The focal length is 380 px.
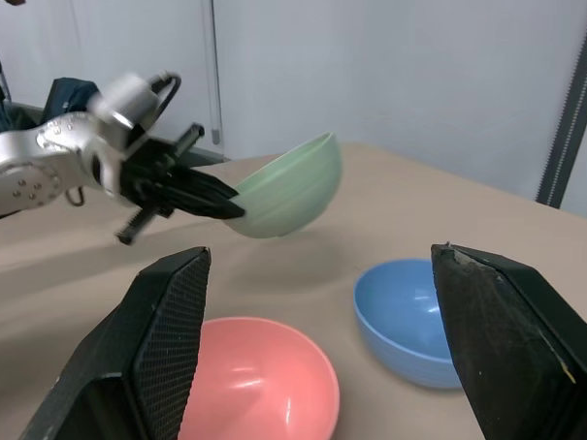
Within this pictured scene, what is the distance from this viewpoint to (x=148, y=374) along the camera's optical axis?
61 mm

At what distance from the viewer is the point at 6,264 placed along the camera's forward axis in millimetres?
445

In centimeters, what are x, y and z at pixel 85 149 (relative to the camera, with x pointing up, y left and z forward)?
(6.1, 18.0, 32.6)

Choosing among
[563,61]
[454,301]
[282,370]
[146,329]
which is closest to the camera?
[146,329]

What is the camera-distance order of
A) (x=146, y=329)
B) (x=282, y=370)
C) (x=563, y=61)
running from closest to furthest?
(x=146, y=329) → (x=282, y=370) → (x=563, y=61)

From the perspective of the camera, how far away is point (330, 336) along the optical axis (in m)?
0.34

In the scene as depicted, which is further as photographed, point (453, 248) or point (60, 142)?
point (60, 142)

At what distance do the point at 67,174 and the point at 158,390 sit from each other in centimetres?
33.7

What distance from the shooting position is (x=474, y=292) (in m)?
0.08

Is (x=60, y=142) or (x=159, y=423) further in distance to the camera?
(x=60, y=142)

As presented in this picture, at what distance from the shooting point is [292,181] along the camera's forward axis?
13.71 inches

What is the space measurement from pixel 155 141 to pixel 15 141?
12.2 centimetres

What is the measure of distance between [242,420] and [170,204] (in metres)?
0.18

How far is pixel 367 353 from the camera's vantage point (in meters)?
0.32

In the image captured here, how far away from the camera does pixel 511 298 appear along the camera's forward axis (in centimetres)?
6.9

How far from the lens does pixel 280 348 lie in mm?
298

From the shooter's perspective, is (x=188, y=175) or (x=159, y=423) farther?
(x=188, y=175)

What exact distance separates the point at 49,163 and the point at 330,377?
291 mm

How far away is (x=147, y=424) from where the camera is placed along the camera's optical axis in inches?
2.39

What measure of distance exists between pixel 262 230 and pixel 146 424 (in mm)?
307

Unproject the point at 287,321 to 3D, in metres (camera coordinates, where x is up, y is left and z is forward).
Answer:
(-0.094, 0.005, 0.356)

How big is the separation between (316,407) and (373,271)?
0.428 ft

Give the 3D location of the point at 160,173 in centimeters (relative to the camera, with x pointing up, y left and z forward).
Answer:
(3.9, 11.4, 32.4)
